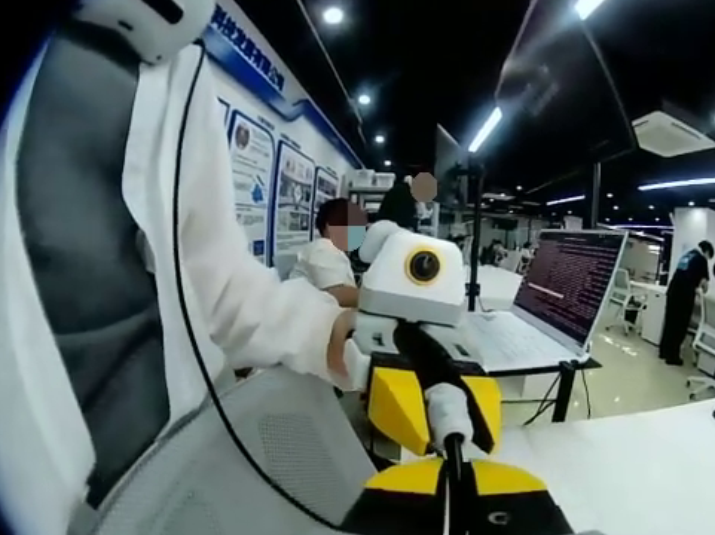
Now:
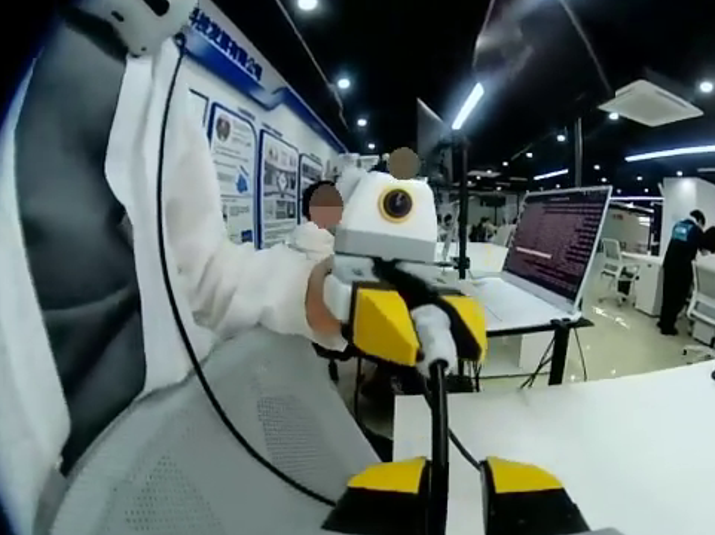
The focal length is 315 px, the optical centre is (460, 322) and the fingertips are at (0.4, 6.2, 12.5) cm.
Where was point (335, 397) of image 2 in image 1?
[344, 423]
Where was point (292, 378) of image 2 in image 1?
[305, 404]
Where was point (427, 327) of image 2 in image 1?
[441, 404]
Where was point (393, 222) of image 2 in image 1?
[418, 284]
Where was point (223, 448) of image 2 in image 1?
[242, 477]
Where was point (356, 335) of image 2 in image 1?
[370, 411]
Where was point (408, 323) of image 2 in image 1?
[421, 412]
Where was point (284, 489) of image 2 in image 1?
[298, 515]
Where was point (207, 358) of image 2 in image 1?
[223, 386]
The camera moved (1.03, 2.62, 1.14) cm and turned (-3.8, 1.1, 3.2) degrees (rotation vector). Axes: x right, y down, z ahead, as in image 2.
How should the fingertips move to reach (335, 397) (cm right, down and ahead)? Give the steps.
In image 1: (344, 423)
Lens distortion: too large to triangulate
Estimated depth ≈ 33.1 cm
Right of the camera ≈ -14.2 cm
Down from the camera ≈ 8.5 cm
Offset = (right, down, depth) - fingertips = (-14.2, 8.5, 33.1) - (0.4, 6.2, 12.5) = (-14.6, 2.3, 20.6) cm
Between the fingers? no
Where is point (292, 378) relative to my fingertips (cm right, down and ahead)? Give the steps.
In image 1: (305, 404)
Lens distortion: too large to triangulate
Estimated depth ≈ 27.2 cm
Right of the camera ≈ -16.4 cm
Down from the camera ≈ 5.4 cm
Offset = (right, down, depth) - fingertips = (-16.4, 5.4, 27.2) - (0.4, 6.2, 12.5) = (-16.8, -0.8, 14.7) cm
Between the fingers? no
